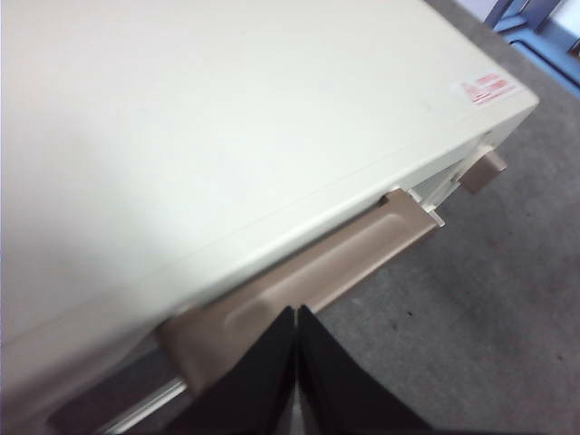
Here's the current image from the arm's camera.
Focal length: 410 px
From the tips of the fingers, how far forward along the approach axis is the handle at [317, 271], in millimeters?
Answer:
45
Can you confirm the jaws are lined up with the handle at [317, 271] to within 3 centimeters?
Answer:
yes
